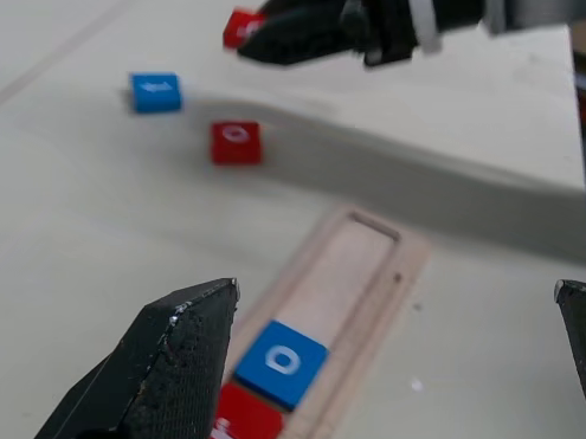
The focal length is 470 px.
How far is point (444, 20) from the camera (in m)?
0.246
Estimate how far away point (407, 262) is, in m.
0.262
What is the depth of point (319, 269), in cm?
24.9
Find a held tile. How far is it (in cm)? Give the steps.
Location: (242, 27)
Endpoints: (223, 41), (254, 10)
Size in pixels = √((254 - 223)² + (41 - 10)²) = 44 px
True size ≈ 2.7 cm
Distance = focal length · true size / size in pixels = 470 · 2.7 / 44 = 28.8 cm
